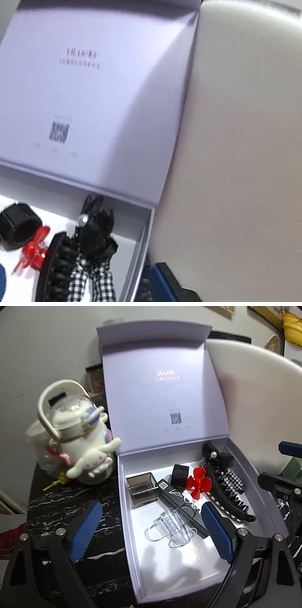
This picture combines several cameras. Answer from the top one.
Comparing the point at (161, 132) with the point at (268, 143), the object at greater depth is the point at (161, 132).
Measured in 3D, the distance from the point at (161, 132) to the large white board at (284, 165) is 5.0 inches.
The z-distance from the camera to the point at (218, 230) is 7.0 inches.
The large white board at (284, 165) sits 5.2 inches from the camera.
The point at (11, 1) lies at a distance from the point at (88, 285) of about 19.6 inches.
The point at (88, 285) has a depth from the camera of 7.9 inches.
Of the two, the point at (11, 1) and the point at (198, 286), the farther is the point at (11, 1).
